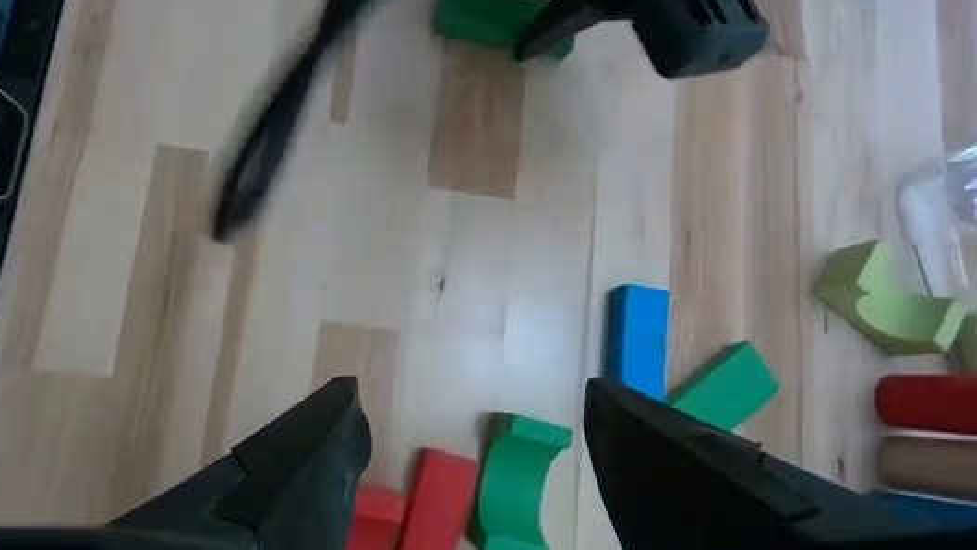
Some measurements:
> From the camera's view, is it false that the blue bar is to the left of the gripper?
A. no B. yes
B. yes
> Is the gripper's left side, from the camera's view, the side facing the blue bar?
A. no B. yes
A. no
